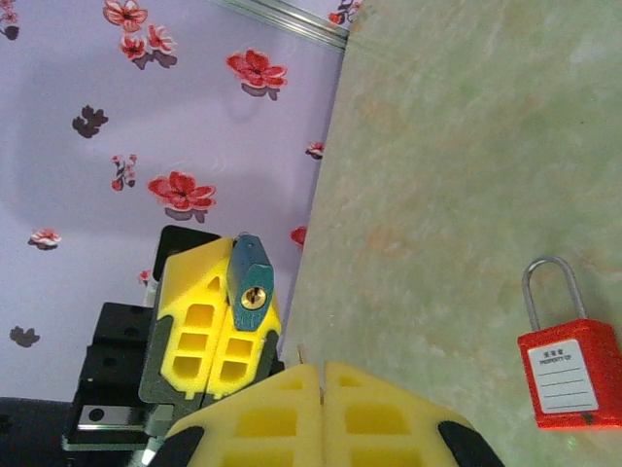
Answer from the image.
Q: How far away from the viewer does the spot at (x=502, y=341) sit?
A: 23.5 cm.
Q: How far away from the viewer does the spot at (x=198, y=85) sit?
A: 69.7 cm.
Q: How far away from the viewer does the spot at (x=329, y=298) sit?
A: 50.6 cm.
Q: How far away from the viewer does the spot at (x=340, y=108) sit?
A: 64.7 cm.
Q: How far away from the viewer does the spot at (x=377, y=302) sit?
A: 38.8 cm.
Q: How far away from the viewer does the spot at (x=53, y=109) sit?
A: 62.6 cm.
